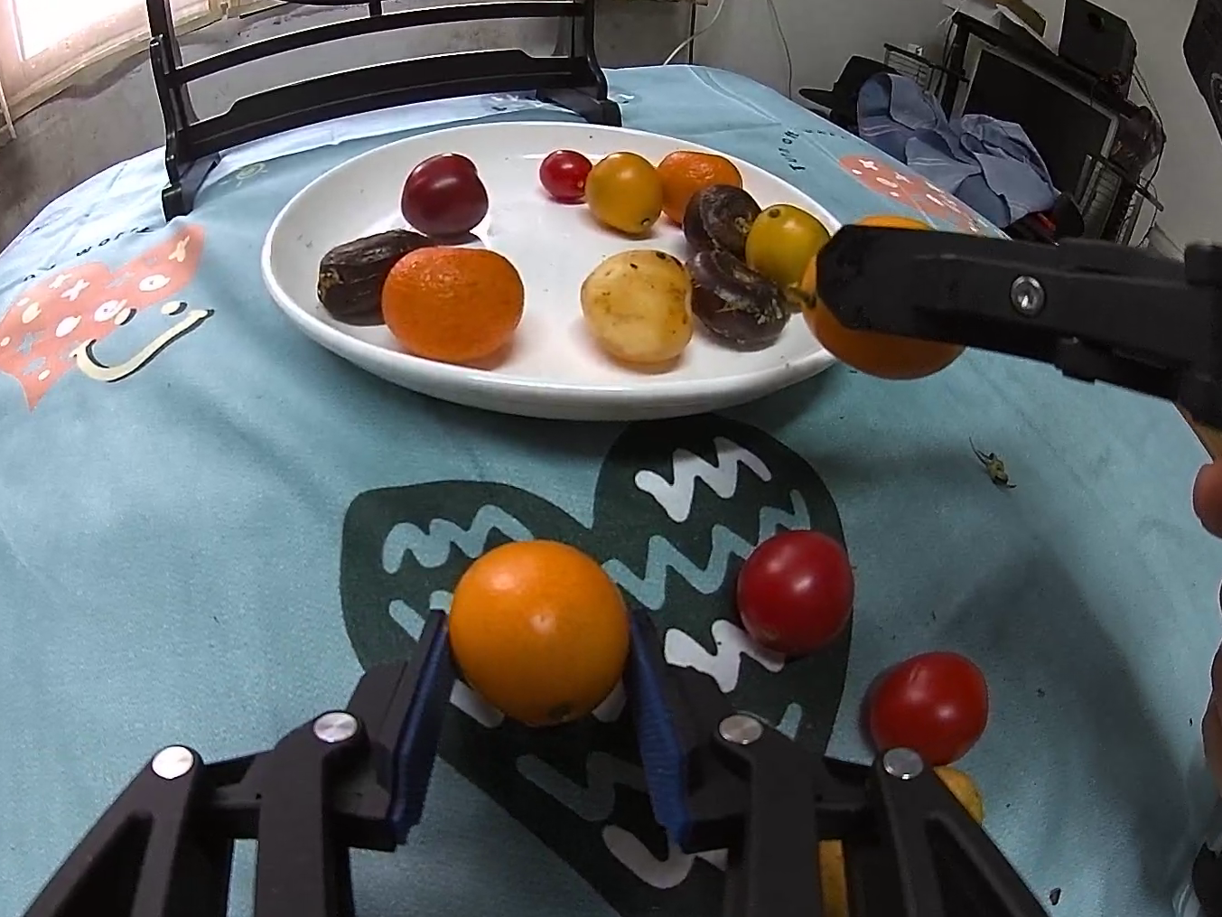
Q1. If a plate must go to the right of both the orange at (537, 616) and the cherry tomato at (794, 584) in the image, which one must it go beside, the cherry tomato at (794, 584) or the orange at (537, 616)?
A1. the cherry tomato

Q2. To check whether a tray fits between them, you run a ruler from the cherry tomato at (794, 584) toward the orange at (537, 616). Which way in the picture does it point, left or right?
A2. left

